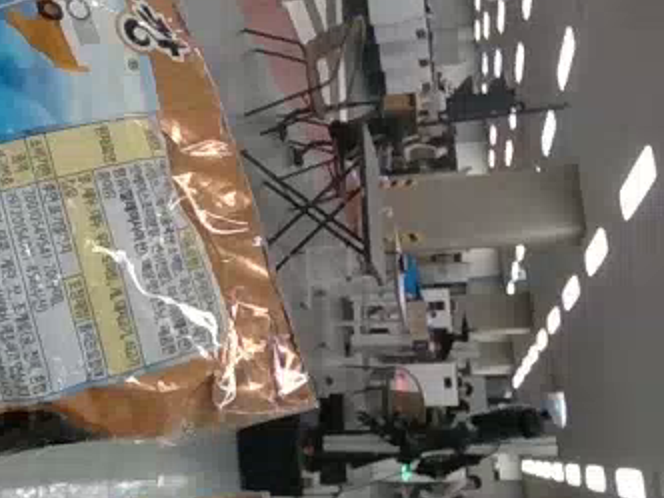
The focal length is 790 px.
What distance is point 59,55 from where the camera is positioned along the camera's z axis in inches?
6.74

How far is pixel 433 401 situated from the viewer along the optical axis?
480.5 centimetres

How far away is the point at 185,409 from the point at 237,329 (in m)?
0.022

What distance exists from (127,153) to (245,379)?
5.9cm

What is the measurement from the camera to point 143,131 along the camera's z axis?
17.7cm

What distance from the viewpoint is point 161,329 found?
0.175 m

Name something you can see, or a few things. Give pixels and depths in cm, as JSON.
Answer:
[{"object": "bag", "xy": [3, 165], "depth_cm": 16.4}]

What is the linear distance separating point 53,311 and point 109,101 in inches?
1.93

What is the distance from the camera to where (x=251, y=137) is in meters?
4.442

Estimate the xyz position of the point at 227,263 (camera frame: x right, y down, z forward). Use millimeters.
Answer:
(-25, 3, 183)

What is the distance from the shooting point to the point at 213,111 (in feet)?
0.623

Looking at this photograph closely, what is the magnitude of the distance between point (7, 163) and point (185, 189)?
40 mm

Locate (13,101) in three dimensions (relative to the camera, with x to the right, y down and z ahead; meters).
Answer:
(-0.071, -0.033, 0.166)

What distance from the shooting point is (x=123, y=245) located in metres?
0.172

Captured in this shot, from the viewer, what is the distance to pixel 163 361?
0.176 metres
